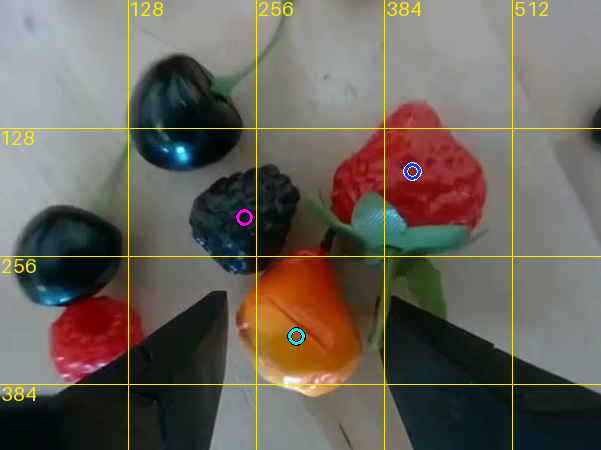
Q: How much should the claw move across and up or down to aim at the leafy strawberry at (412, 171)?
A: 1.8 centimeters right / 4.0 centimeters up
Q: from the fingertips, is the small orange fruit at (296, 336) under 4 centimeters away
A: Yes
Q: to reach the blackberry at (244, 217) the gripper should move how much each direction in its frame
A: 1.4 centimeters left / 2.8 centimeters up / 0.7 centimeters back
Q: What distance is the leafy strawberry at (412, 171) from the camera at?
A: 8.0 centimeters
